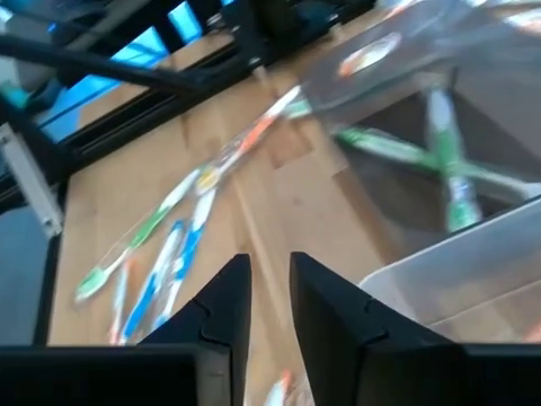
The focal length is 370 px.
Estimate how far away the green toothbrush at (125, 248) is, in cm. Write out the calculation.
Real size ≈ 17.6 cm
Edges: (75, 299), (196, 178)
Size in pixels = √((196 - 75)² + (299 - 178)²) = 171 px
Depth = focal length · real size / size in pixels = 370 · 17.6 / 171 = 38.1 cm
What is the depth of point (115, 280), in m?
0.362
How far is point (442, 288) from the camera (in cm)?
23.1
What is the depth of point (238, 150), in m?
0.391
